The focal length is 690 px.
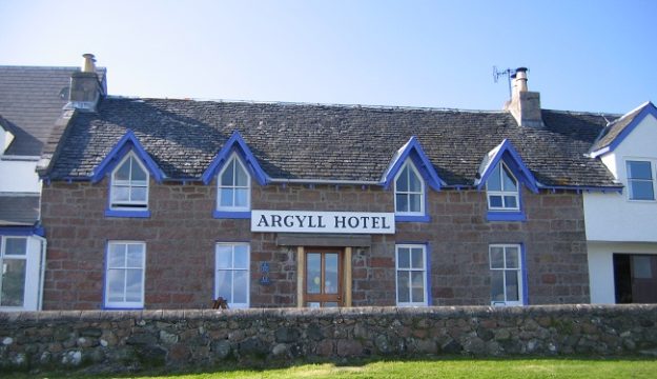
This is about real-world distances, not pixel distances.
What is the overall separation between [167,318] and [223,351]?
1.13 m

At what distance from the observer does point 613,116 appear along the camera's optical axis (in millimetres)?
24234

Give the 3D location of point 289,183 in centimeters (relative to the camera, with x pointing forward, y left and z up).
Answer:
(1889, 107, 16)

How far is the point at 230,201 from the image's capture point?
61.9ft

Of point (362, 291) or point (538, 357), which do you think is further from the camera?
point (362, 291)

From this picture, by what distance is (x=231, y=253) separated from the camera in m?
18.5

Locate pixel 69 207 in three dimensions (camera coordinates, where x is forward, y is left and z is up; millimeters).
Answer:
(18062, 6781, -482)

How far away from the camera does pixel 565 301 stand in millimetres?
19297

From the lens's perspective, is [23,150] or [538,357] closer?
[538,357]

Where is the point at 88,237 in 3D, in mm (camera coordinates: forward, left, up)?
(17984, 6257, -1249)

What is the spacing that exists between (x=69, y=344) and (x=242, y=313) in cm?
299

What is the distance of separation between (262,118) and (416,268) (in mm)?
6993

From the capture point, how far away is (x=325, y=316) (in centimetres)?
1248

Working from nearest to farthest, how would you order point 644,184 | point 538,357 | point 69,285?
point 538,357, point 69,285, point 644,184

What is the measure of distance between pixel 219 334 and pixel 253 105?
38.5ft

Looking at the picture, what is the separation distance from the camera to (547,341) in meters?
13.1

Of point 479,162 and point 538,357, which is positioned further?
point 479,162

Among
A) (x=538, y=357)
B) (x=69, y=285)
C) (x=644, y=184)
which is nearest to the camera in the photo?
(x=538, y=357)

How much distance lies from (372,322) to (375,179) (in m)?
7.27

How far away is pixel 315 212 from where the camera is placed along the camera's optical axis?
1880 centimetres

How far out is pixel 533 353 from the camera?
42.6 feet

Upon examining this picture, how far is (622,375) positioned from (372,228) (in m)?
8.46

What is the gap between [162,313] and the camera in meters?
12.2
